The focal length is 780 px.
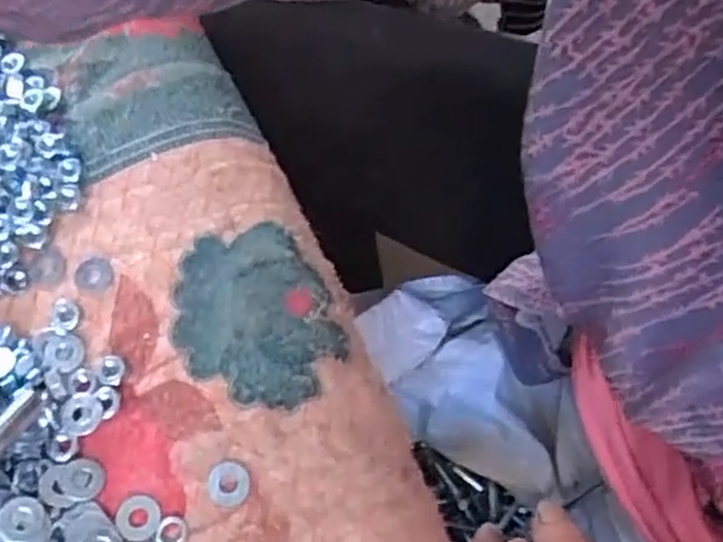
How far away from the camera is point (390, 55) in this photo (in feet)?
1.67

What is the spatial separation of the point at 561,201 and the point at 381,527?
15.6 cm

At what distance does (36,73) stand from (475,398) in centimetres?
34.0

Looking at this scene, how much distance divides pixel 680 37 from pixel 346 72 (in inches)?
12.74

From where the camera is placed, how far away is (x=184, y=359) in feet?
1.21

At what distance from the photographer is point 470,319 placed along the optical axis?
1.870ft

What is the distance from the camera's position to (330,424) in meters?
0.35

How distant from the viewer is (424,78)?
0.53 meters

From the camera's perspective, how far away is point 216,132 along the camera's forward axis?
1.394ft

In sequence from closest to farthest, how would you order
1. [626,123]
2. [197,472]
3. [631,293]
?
[626,123] < [631,293] < [197,472]

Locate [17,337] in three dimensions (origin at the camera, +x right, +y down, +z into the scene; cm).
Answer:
(-16.3, 3.2, 36.9)

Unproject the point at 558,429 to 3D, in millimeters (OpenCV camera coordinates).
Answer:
(134, 108, 538)

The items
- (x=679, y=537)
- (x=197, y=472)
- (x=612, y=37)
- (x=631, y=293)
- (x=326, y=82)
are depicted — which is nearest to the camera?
(x=612, y=37)

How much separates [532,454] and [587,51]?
0.38m

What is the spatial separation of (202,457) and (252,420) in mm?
27

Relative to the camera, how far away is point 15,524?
322 millimetres

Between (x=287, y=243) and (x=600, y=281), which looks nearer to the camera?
(x=600, y=281)

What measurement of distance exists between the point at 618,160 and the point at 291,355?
0.574 feet

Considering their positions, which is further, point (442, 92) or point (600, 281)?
point (442, 92)

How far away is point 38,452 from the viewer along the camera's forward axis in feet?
1.12

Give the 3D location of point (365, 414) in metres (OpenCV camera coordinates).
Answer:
(0.002, 0.067, 0.367)

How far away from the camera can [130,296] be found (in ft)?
1.26

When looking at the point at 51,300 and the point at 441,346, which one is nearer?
the point at 51,300
